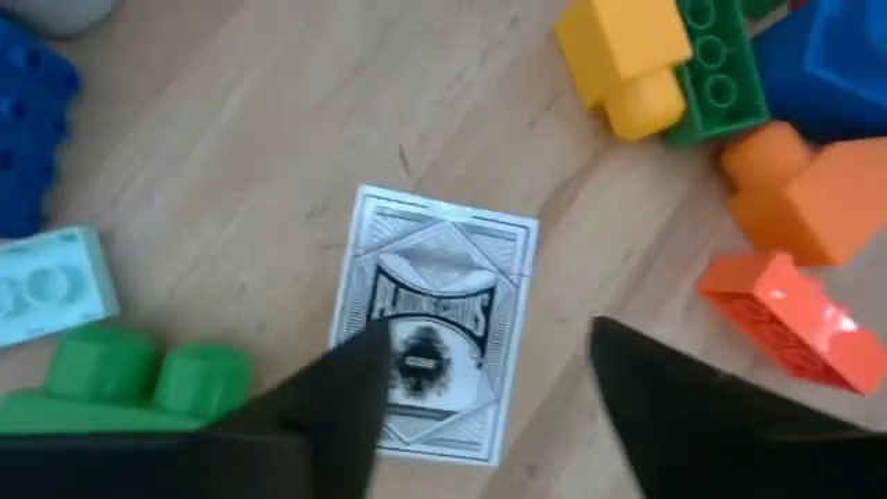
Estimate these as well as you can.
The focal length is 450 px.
0.07 m forward along the gripper axis — would that still leave it short of the orange brick @ 768,298? True or false?

false

Distance from the jaw tips to the green brick @ 118,387 along the approach axis? (in m)

about 0.019 m

how much do we shift the wrist sideways to center the fingers on the green brick @ 118,387
(in m)

0.113 m left

